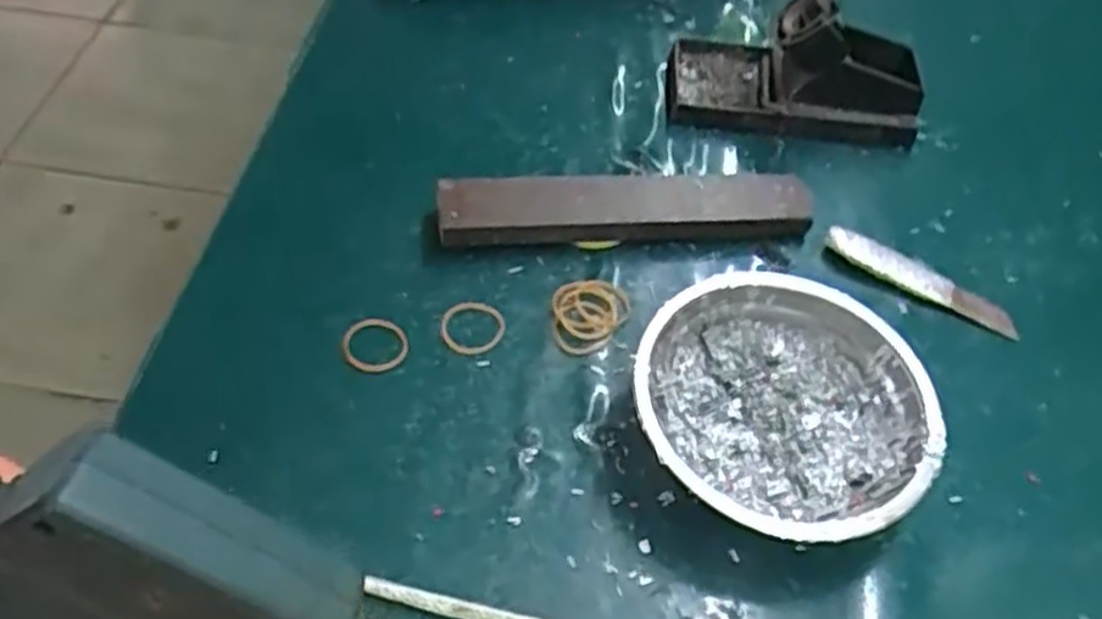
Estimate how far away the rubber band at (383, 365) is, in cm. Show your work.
Endpoints: (340, 345), (409, 345)
Real span ≈ 3.2 cm
Span in the image = 409 − 340 = 69 px
Focal length ≈ 870 px
Distance from the camera = focal length × real span / span in the image = 870 × 3.2 / 69 = 40.3 cm
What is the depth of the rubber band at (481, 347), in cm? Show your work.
Endpoints: (439, 328), (505, 328)
Real span ≈ 3.2 cm
Span in the image = 505 − 439 = 66 px
Distance from the camera = focal length × real span / span in the image = 870 × 3.2 / 66 = 42.2 cm
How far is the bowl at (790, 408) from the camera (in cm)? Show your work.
Endpoints: (634, 406), (941, 406)
Real span ≈ 13.4 cm
Span in the image = 941 − 634 = 307 px
Distance from the camera = focal length × real span / span in the image = 870 × 13.4 / 307 = 38.0 cm
